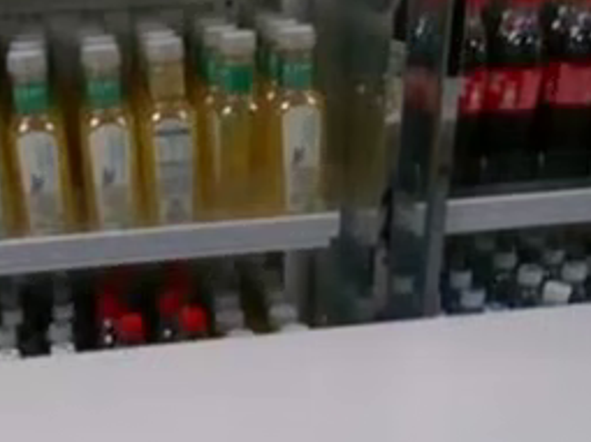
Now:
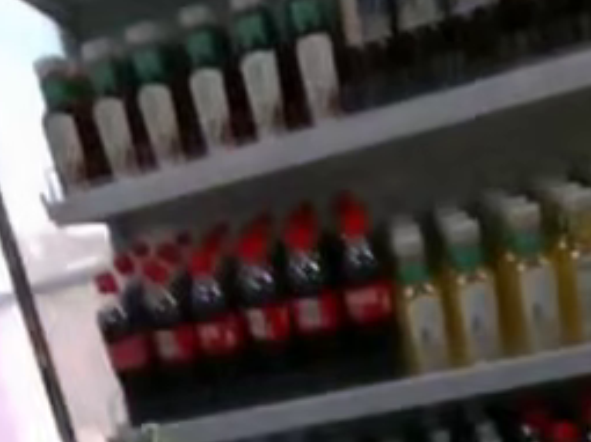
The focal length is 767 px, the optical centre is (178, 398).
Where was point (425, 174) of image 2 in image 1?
out of view
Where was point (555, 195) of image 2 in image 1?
[137, 36]
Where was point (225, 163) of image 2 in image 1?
out of view
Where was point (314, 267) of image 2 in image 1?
out of view
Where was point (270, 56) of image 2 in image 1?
out of view
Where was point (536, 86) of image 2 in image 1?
out of view
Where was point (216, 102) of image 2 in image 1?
out of view
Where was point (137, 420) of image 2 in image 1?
out of view
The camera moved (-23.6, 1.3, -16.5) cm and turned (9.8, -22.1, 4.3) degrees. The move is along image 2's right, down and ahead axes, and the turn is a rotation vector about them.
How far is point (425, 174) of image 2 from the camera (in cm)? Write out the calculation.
Same point in image 1: out of view, so can't triangulate
Estimated depth ≈ 129.7 cm
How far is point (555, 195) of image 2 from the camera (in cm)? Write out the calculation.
Same point in image 1: (137, 36)
Lens distortion: small
With the camera's turn undone = (137, 36) rotated by (-9.8, 22.1, -4.3) degrees = (413, 167)
Parallax in x = 413 − 555 = -142 px
Pixels from centre = 413 − 178 = 235 px
Depth = (focal length × move right − pixels from centre × move ahead) ÷ parallax = (767 × (-23.6) − 235 × (-16.5)) ÷ (-142) = (-18101.2 − (-3877.5)) ÷ (-142) = -14223.7 ÷ (-142) = 100.2 cm
